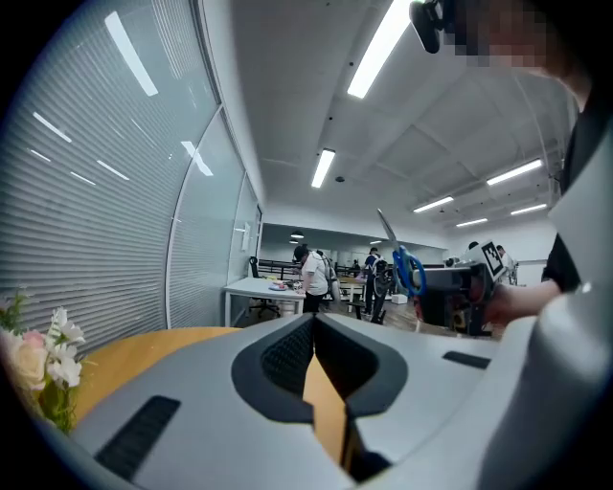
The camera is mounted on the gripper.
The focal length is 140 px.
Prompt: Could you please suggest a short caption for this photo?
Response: Gripper's view of a busy workspace

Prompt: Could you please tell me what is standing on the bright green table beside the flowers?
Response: The table beside the flowers isn't bright green; it has a yellowish-brown, wood-coloured top.

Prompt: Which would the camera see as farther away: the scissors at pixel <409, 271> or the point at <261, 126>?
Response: The point at <261, 126>

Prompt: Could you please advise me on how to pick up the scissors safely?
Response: Hold them by the handles and keep clear of the pointed blades.

